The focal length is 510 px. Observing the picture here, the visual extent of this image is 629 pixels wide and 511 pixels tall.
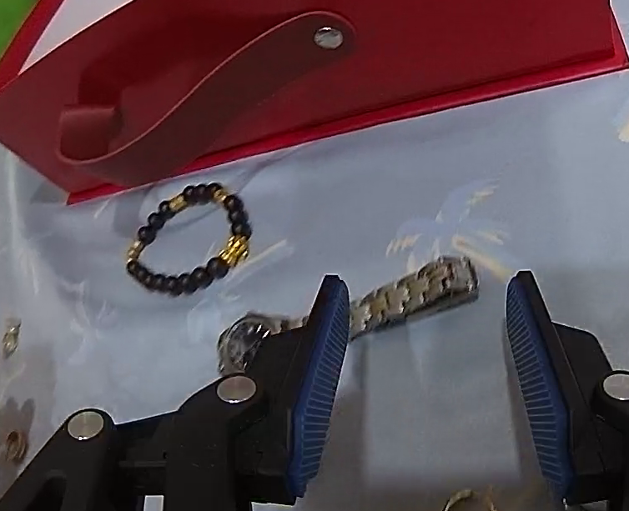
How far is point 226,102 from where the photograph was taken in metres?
0.180

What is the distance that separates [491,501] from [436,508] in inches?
0.57

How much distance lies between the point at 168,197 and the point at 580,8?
0.200 metres

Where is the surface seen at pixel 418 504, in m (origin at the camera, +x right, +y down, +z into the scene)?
(0.024, 0.067, 0.124)

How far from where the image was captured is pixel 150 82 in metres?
0.200

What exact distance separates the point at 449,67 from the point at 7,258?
32.1 cm

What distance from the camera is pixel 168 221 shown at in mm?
241

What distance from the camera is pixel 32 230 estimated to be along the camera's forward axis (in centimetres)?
31.6

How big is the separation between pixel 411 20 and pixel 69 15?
0.278m

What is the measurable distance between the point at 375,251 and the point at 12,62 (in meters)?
0.265

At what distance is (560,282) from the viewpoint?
0.132 metres

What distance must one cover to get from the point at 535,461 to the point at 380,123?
5.43 inches

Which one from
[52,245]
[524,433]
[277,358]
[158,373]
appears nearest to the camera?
[277,358]

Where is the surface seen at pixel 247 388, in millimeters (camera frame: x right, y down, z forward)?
(-12, 23, 86)

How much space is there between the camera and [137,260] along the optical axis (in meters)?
0.236

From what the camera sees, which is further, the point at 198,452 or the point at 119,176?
the point at 119,176

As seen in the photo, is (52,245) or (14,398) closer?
(14,398)

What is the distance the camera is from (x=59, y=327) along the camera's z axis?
0.246m

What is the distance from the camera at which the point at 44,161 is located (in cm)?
27.6

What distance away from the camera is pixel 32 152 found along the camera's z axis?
26.9 centimetres

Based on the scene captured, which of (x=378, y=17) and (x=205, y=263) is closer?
(x=378, y=17)

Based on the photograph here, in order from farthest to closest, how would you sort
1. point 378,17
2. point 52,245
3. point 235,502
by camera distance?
point 52,245 > point 378,17 > point 235,502

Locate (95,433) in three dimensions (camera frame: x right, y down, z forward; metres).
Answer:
(-0.037, 0.030, 0.077)
